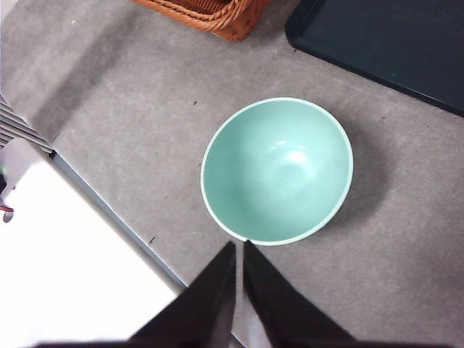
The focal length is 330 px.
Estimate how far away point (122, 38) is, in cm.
45.5
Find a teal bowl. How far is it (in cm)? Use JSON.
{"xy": [277, 170], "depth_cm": 30.1}
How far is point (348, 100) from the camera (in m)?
0.304
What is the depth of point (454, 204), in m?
0.246
